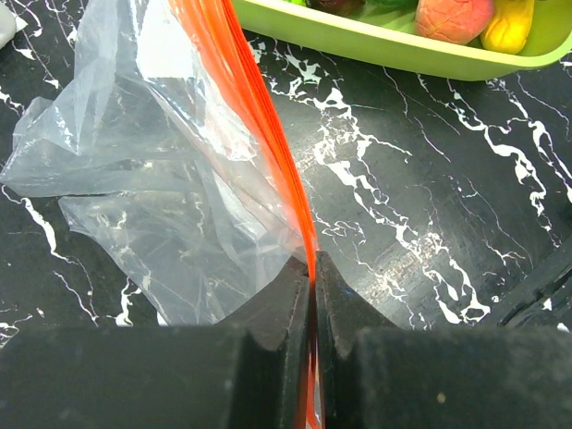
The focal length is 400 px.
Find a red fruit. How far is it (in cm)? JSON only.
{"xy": [454, 13], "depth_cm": 34.0}
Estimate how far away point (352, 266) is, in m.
0.348
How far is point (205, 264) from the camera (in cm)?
32.0
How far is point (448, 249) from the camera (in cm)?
36.5
